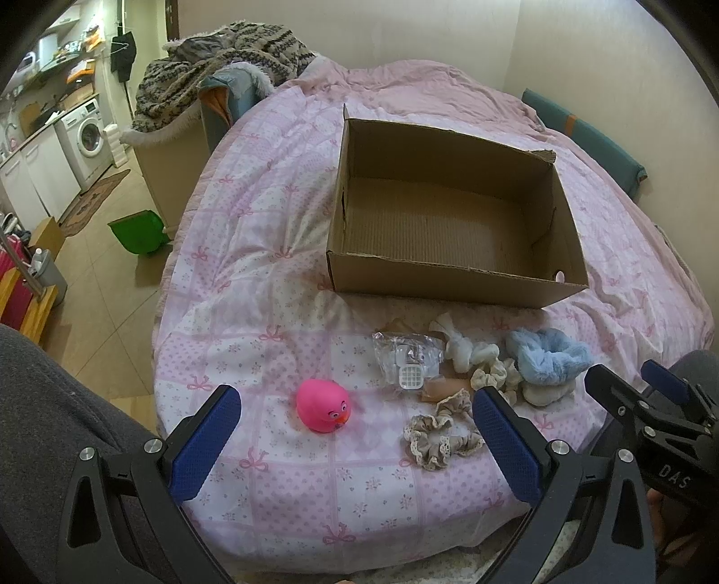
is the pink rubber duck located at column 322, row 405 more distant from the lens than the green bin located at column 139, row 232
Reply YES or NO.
NO
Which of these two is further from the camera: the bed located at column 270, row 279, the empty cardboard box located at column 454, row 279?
bed
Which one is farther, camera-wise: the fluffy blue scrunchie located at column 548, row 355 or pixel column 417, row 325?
pixel column 417, row 325
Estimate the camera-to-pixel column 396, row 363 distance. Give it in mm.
242
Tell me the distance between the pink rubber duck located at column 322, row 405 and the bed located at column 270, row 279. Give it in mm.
160
